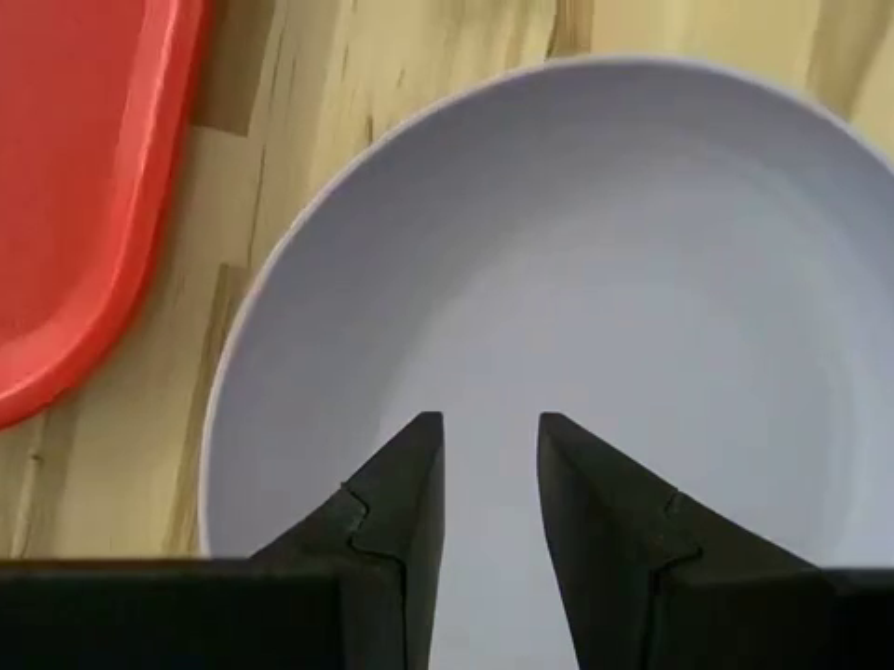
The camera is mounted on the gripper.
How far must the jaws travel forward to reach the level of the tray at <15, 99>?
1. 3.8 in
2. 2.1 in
1
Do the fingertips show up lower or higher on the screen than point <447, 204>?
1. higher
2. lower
2
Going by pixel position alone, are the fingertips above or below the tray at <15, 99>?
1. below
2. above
1
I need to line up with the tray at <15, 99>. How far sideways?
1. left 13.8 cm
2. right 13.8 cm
1
